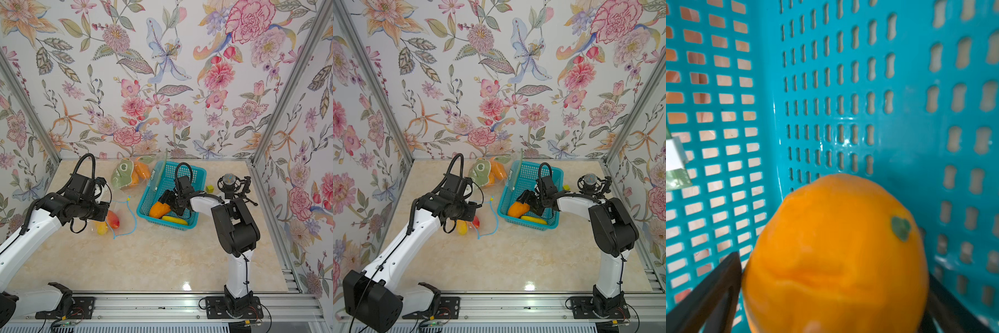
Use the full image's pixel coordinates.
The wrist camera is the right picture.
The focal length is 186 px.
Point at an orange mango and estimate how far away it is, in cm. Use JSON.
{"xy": [834, 245], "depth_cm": 6.2}
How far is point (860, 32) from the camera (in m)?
0.088
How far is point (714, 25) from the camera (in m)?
0.112
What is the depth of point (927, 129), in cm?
7.8
